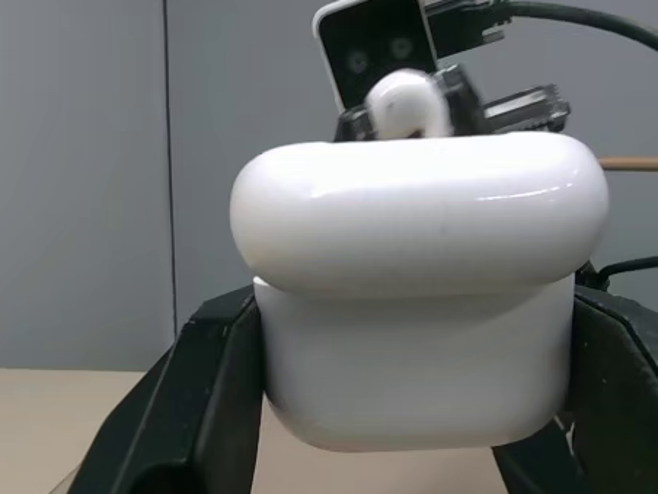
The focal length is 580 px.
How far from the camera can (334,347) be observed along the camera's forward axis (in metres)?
0.09

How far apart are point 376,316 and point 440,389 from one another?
0.01 metres

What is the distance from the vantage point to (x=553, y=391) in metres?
0.09

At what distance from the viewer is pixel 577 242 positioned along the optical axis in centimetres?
7.2

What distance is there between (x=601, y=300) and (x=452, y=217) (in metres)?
0.03

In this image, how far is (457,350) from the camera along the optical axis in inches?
3.31

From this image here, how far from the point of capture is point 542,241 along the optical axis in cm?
7.2

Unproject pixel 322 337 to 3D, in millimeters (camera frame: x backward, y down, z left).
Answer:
(-85, 14, 1)

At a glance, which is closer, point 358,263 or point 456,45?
point 358,263

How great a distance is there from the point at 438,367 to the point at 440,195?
28 mm

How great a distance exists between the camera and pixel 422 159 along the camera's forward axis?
7.5 centimetres

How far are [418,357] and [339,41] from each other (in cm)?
16.9

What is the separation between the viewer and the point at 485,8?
0.731 feet

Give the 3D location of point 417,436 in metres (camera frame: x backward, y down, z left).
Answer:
(-0.088, 0.030, -0.014)

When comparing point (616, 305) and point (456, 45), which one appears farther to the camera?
point (456, 45)

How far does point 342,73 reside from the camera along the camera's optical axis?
0.23 metres

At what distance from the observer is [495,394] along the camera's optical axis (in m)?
0.09

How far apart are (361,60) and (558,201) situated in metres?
0.17

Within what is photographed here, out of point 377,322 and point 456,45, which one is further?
point 456,45

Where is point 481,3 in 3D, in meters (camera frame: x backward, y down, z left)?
(-0.223, -0.094, -0.059)

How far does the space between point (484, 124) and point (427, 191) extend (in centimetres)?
11.1
